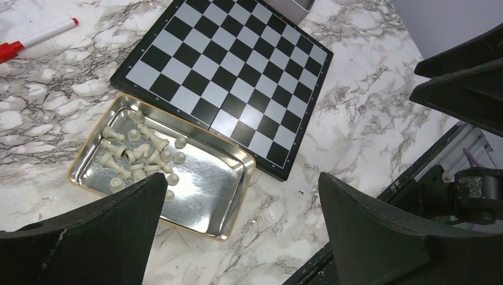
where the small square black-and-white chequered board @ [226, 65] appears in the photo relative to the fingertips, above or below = above
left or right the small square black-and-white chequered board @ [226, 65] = left
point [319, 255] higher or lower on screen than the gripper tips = lower
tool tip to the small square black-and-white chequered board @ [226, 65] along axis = 0.272 m
